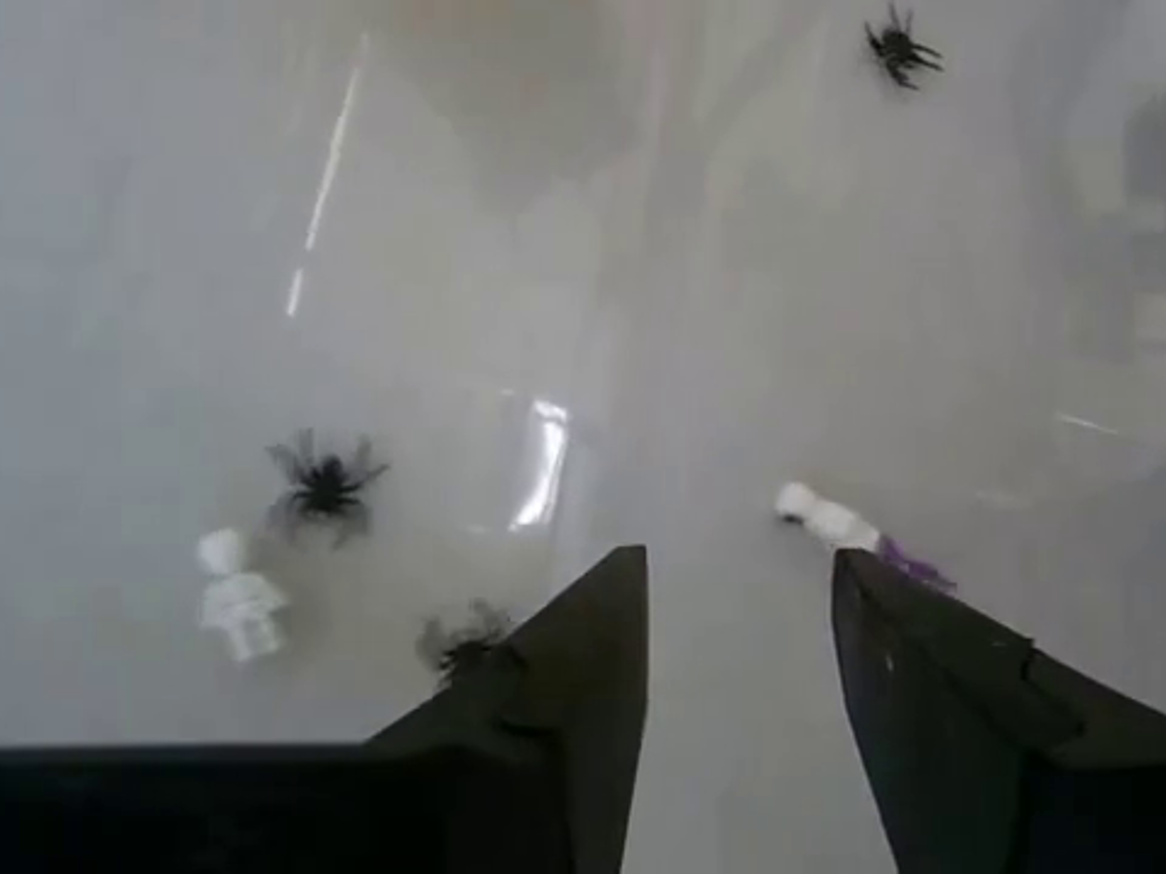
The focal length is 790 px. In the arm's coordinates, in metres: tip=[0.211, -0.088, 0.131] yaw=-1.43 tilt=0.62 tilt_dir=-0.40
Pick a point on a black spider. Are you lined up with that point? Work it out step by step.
Black spider: pixel (326, 477)
Going straight down, the gripper lands at: (550, 584)
Offset right in the image ≈ -0.065 m
Offset up in the image ≈ 0.029 m
Image right, in the arm's axes = (cos(yaw), sin(yaw)) = (cos(-1.43), sin(-1.43)) = (0.140, -0.990)
Image up, in the arm's axes = (-sin(yaw), cos(yaw)) = (0.990, 0.140)
Move = offset right × image right + offset up × image up = -0.065 × (0.140, -0.990) + 0.029 × (0.990, 0.140) = (0.020, 0.068) m
New position = tip + move = (0.211, -0.088) + (0.020, 0.068) = (0.231, -0.020) m
Length of the move = √(0.020² + 0.068²) = 0.071 m
Lined up (within 0.02 m)? 0.071 ≥ 0.02, so no
